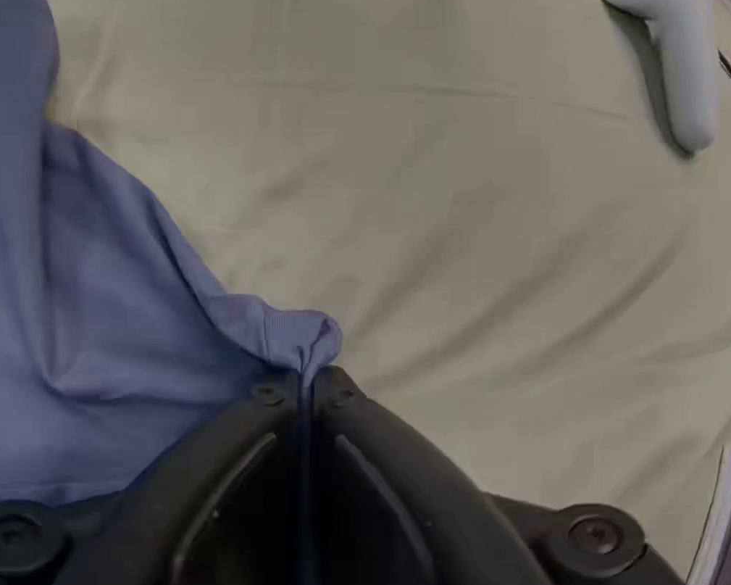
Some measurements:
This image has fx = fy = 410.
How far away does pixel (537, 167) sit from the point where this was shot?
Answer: 0.143 meters
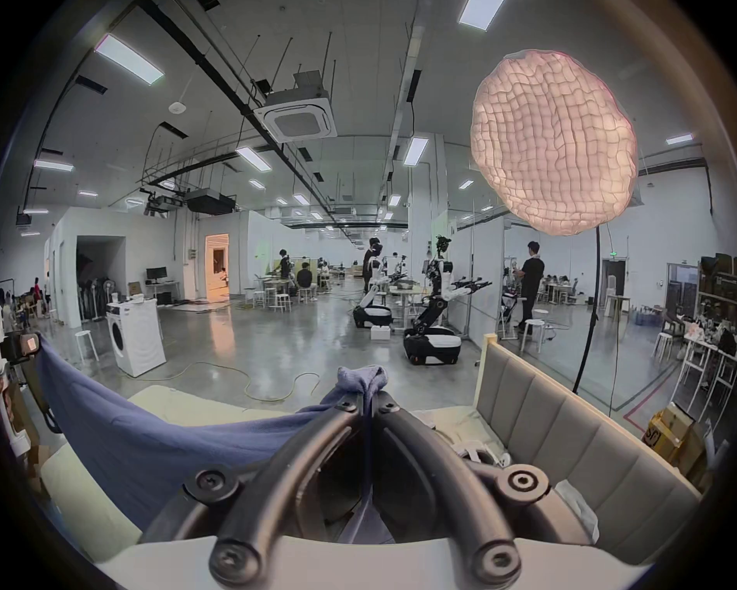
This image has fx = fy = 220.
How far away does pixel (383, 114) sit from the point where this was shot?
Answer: 4.437 meters
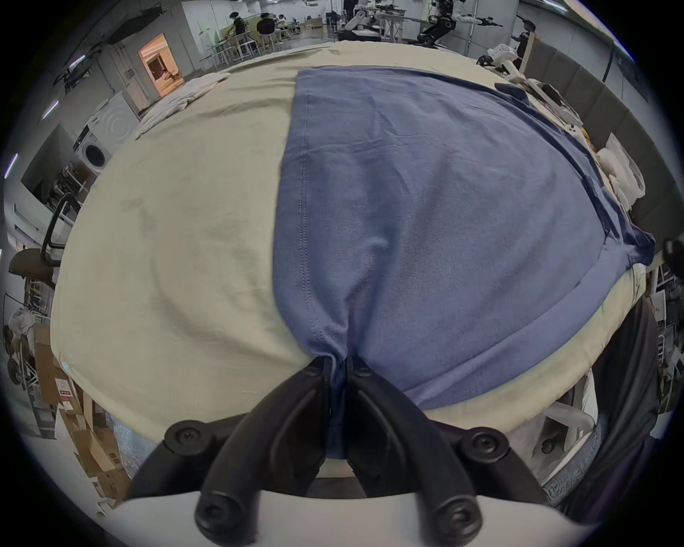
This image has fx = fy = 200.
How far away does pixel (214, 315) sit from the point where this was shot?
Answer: 0.137 meters
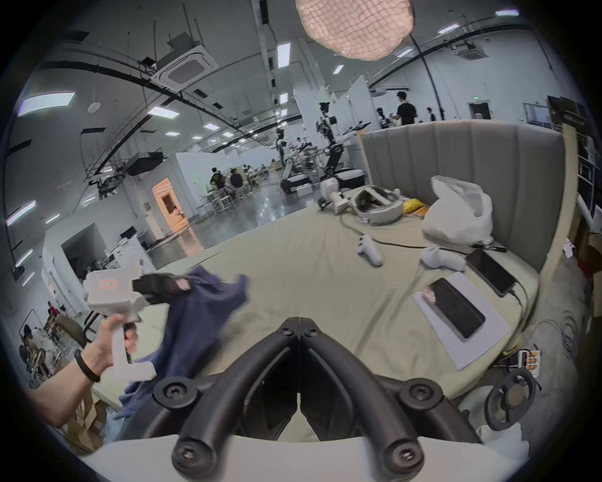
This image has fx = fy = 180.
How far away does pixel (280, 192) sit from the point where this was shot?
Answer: 4.840 meters
